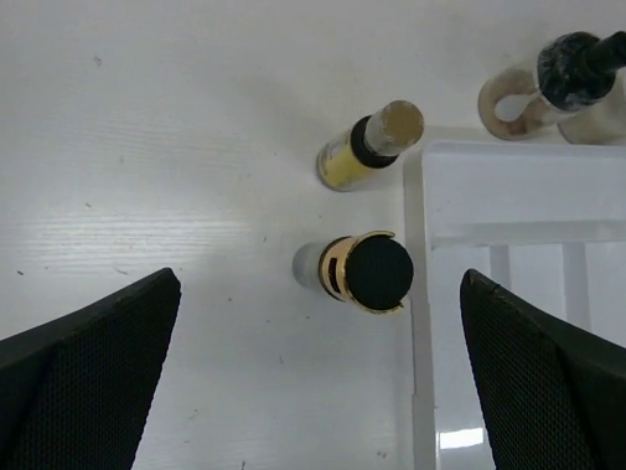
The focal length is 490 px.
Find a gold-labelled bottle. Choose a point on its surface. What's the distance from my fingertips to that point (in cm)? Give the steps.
Where the fingertips would meet: pixel (316, 275), depth ≈ 14.9 cm
Gold-labelled bottle: pixel (373, 144), depth ≈ 29.9 cm
Ahead = object depth − fingertip depth = 29.9 − 14.9 = 15.0 cm
Right of the fingertips ≈ 2.9 cm
Down from the fingertips ≈ -6.3 cm
Distance = √(ahead² + right² + down²) = √(15.0² + 2.9² + (-6.3)²) = 16.5 cm
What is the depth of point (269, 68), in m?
0.42
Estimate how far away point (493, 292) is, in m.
0.12
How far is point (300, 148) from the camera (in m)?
0.42
